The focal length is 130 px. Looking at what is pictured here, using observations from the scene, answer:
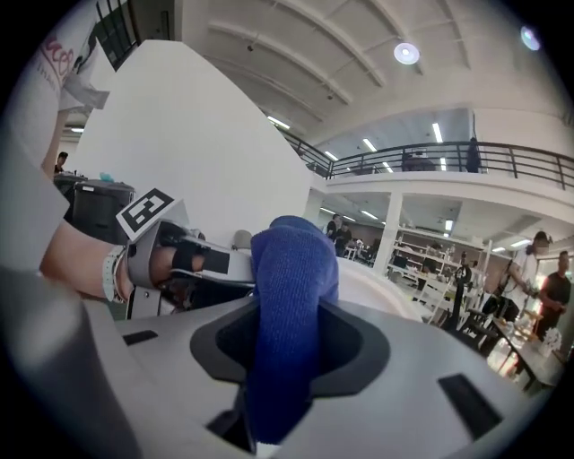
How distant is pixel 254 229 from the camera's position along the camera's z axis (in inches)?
80.40

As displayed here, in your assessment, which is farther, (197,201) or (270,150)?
(270,150)

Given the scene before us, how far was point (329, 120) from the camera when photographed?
4.750 metres

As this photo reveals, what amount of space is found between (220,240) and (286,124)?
650.5 centimetres

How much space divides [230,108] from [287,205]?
175.4 centimetres

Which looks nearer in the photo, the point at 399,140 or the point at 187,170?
the point at 187,170

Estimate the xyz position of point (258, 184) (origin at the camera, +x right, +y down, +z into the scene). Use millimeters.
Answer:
(-467, -683, 1938)

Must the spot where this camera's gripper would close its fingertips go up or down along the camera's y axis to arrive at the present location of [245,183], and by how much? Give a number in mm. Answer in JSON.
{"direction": "up", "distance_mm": 720}

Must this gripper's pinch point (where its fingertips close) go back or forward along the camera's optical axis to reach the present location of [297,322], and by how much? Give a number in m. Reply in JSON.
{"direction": "back", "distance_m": 0.022}

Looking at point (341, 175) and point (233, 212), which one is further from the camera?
point (341, 175)

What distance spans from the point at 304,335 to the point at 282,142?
243.6 cm

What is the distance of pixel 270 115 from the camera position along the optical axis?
5273mm

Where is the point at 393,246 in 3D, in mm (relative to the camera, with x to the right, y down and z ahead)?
(2198, 365, 2465)

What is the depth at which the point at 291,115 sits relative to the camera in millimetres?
5213

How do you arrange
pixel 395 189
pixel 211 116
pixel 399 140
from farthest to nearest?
pixel 399 140 > pixel 395 189 > pixel 211 116

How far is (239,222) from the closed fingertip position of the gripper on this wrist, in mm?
1941

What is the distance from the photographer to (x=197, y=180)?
1479 millimetres

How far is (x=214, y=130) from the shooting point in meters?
1.440

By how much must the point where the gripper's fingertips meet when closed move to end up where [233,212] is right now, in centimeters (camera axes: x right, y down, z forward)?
(-79.0, -30.5, 171.7)

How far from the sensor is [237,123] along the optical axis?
5.150 ft

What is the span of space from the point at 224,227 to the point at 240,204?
0.392 metres

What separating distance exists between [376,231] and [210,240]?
7612 mm

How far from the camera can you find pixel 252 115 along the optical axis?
5.416ft

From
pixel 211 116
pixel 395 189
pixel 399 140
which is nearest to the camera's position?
pixel 211 116

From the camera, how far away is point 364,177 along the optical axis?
10.415 feet

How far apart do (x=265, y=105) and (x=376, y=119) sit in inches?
185.51

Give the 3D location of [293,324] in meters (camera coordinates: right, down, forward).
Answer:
(0.003, 0.067, 0.084)
